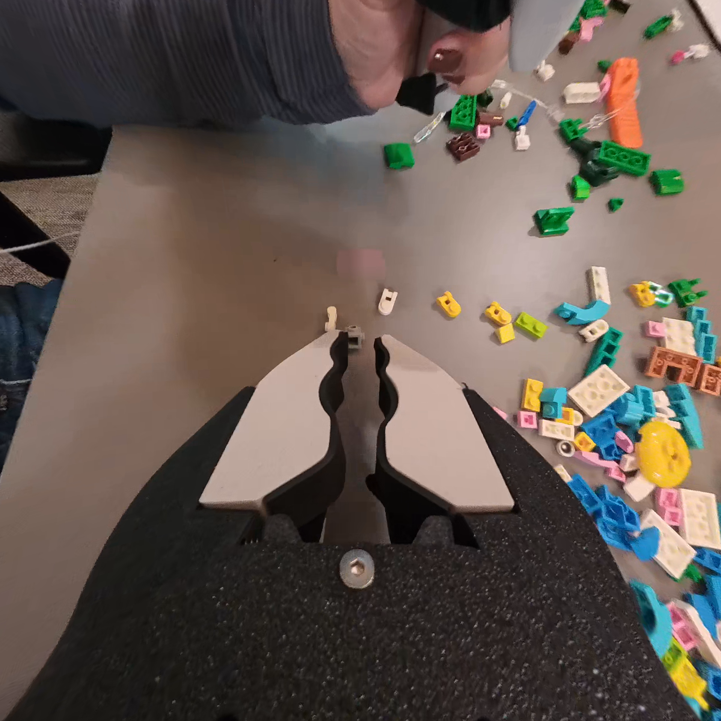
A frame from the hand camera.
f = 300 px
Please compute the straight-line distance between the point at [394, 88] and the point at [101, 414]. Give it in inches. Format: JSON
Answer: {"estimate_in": 8.5}
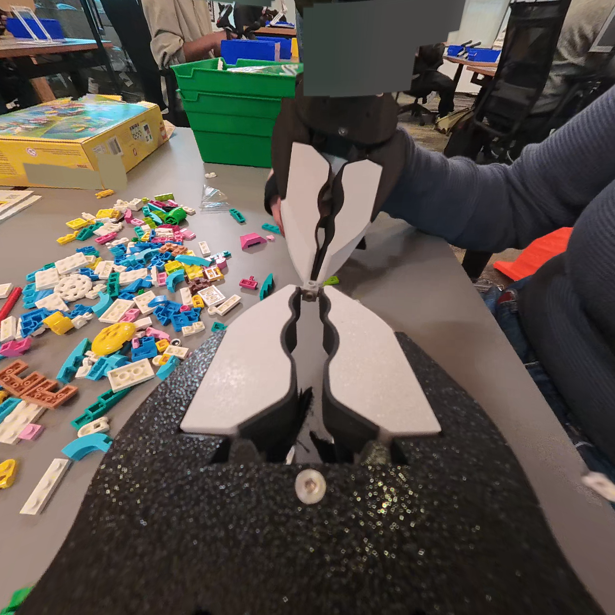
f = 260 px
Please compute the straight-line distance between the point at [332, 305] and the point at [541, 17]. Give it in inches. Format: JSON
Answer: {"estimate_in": 98.6}
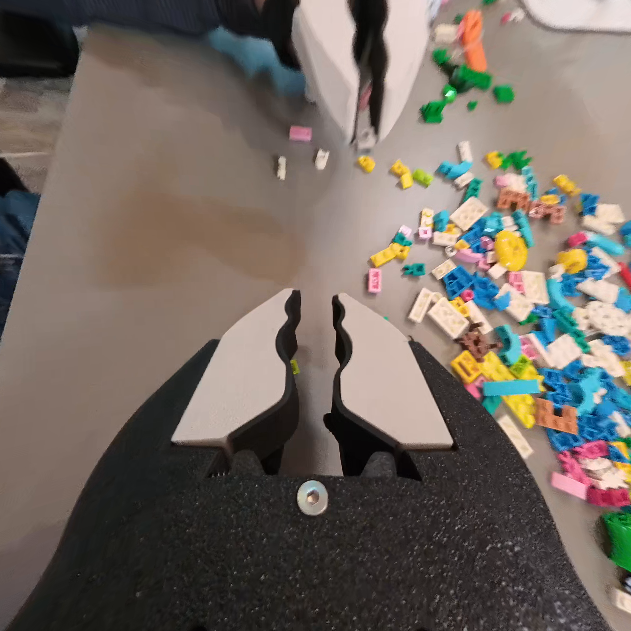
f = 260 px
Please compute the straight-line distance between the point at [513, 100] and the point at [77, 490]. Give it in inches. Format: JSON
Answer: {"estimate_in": 17.2}
